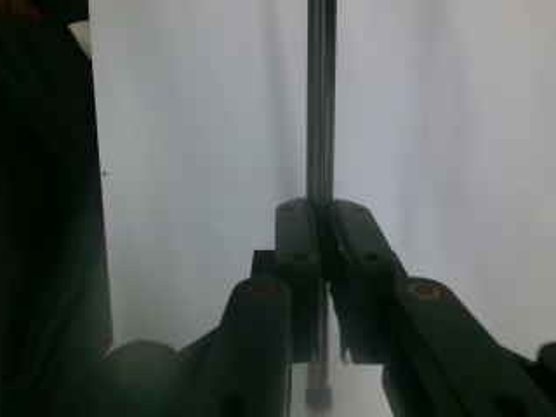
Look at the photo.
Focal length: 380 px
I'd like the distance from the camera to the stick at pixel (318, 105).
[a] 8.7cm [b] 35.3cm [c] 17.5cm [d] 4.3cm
a
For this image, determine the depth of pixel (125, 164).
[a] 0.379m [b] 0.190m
b
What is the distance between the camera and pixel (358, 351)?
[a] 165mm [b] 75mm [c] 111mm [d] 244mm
b
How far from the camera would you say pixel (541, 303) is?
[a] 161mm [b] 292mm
a
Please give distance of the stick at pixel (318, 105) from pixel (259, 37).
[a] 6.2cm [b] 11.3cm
b
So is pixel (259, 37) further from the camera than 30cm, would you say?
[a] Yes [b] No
b
